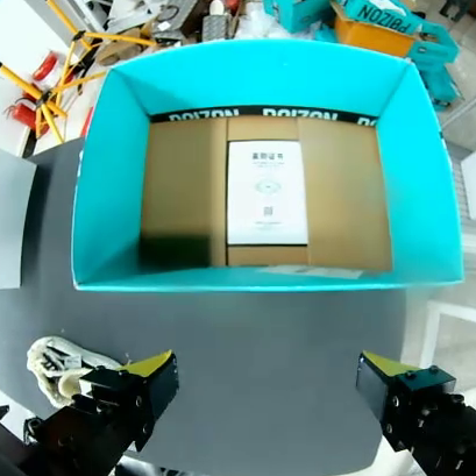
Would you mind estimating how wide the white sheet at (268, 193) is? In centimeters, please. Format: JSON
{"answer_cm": 11.0}

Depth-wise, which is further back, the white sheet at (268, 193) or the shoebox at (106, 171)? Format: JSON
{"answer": "white sheet"}

